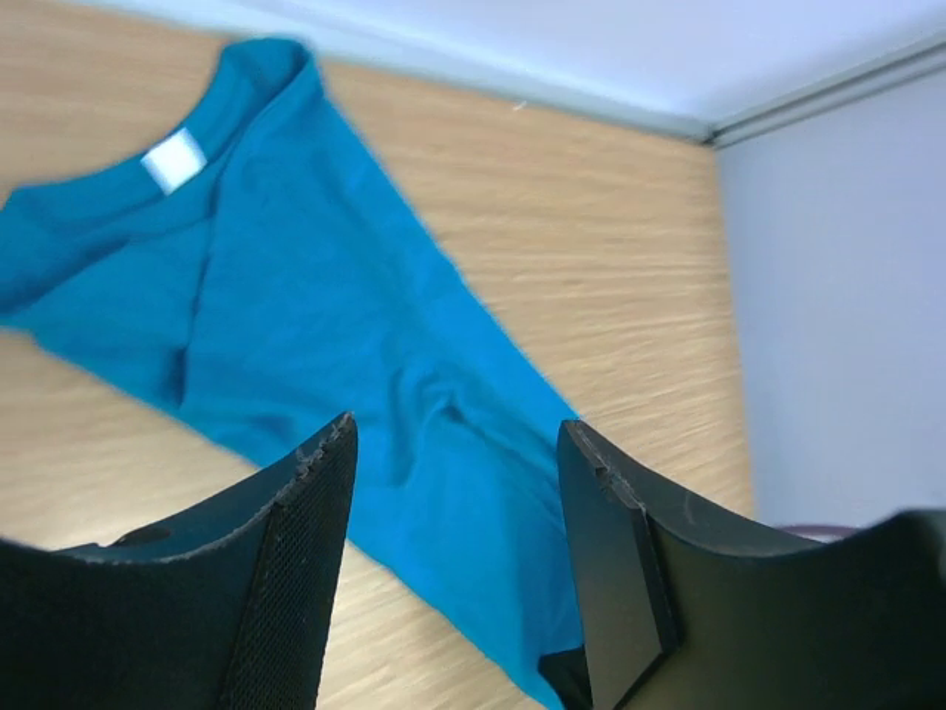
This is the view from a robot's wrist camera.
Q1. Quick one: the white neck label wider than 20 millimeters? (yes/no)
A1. yes

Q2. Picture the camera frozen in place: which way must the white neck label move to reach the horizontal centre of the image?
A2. right

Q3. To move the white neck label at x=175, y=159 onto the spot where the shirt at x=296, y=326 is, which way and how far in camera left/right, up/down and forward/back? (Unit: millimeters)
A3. right 59 millimeters; down 93 millimeters; forward 33 millimeters

